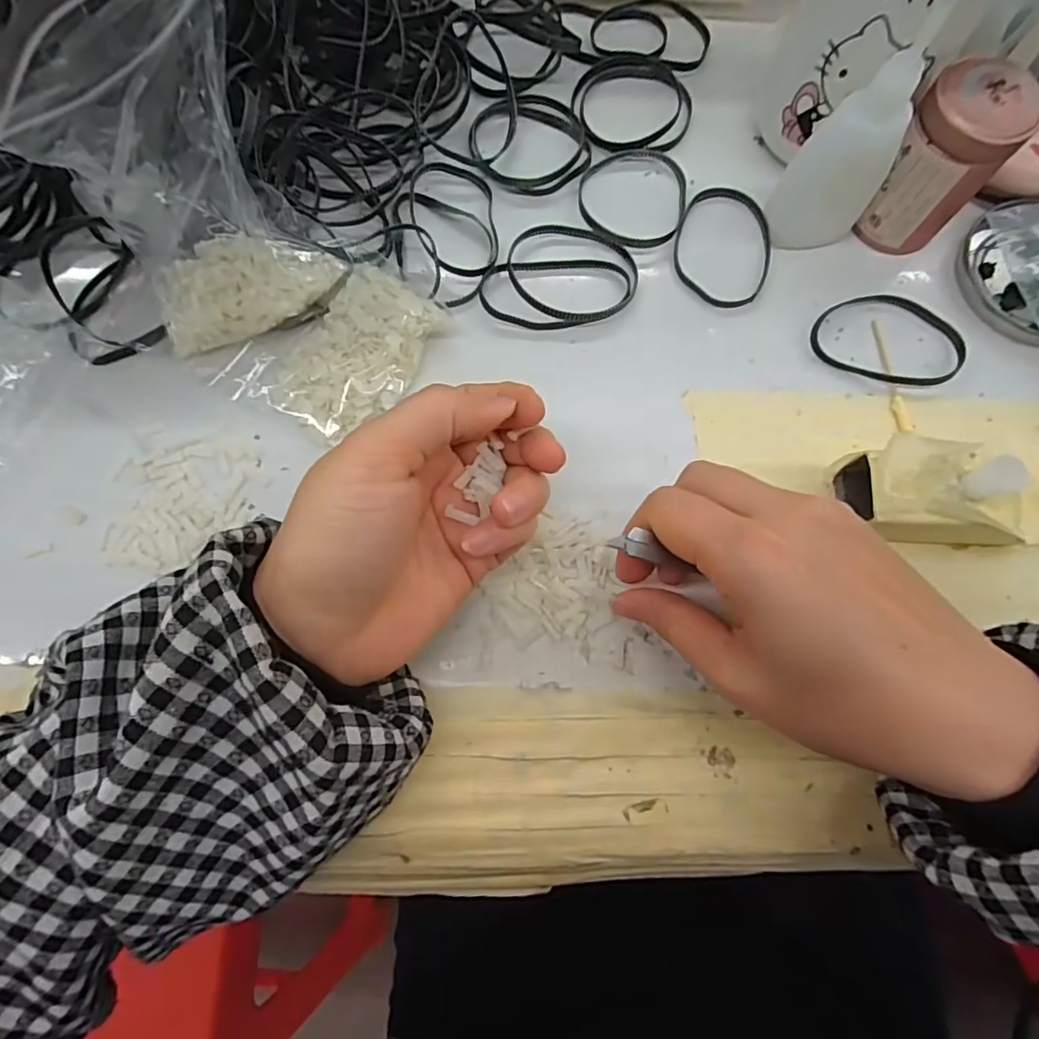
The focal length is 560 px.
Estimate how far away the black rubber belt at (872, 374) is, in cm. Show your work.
Endpoints: (813, 323), (966, 359)
Actual size ~ 7.6 cm
Size in pixels = sqrt((966 - 813)**2 + (359 - 323)**2) = 157 px
Depth = focal length * actual size / size in pixels = 560 * 7.6 / 157 = 27.1 cm
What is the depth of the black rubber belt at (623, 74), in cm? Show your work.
Endpoints: (569, 106), (692, 106)
Actual size ~ 6.6 cm
Size in pixels = 692 - 569 = 123 px
Depth = focal length * actual size / size in pixels = 560 * 6.6 / 123 = 30.0 cm
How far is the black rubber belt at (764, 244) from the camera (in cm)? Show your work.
Endpoints: (723, 186), (723, 310)
Actual size ~ 6.2 cm
Size in pixels = 310 - 186 = 124 px
Depth = focal length * actual size / size in pixels = 560 * 6.2 / 124 = 28.0 cm
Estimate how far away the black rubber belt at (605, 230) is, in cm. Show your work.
Endpoints: (577, 199), (686, 199)
Actual size ~ 5.6 cm
Size in pixels = 686 - 577 = 109 px
Depth = focal length * actual size / size in pixels = 560 * 5.6 / 109 = 28.8 cm
